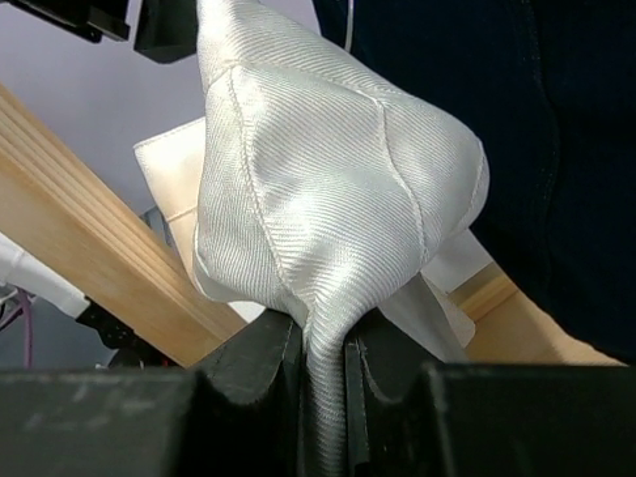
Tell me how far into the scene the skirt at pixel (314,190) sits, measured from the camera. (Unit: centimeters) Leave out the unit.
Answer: 11.1
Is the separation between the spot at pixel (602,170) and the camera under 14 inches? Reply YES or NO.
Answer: YES
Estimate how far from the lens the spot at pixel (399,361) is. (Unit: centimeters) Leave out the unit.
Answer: 8.4
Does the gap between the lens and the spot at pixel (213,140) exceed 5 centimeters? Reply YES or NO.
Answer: YES
